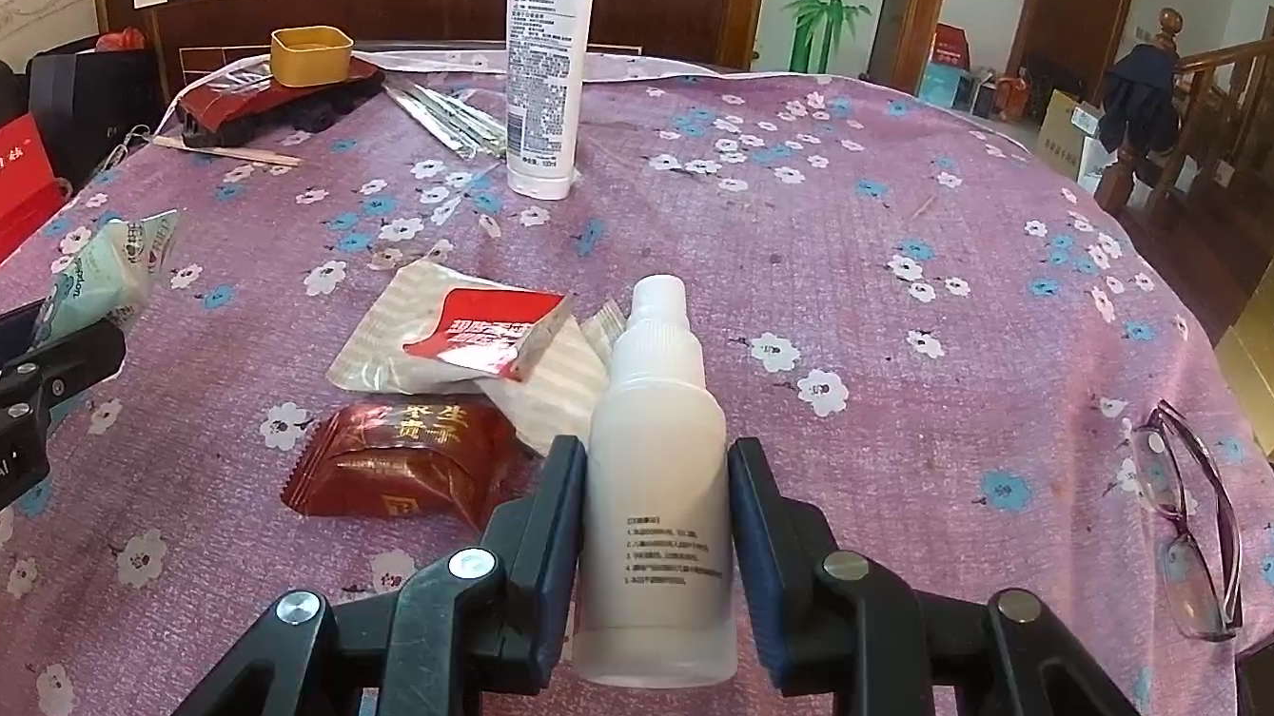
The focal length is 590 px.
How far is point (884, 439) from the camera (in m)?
0.218
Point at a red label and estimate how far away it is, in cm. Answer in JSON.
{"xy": [472, 349], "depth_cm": 19.3}
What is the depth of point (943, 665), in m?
0.061
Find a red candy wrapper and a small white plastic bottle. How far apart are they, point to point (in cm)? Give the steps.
Red candy wrapper: pixel (401, 463), depth ≈ 15.6 cm
Small white plastic bottle: pixel (657, 501), depth ≈ 10.0 cm
Offset across the image ≈ 7.6 cm
Depth offset = 15.6 − 10.0 = 5.6 cm
Total distance = √(offset across the image² + depth offset²) = √(7.6² + 5.6²) = 9.4 cm
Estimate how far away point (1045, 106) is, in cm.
317.2
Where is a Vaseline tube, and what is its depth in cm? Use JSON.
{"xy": [548, 64], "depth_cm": 29.7}
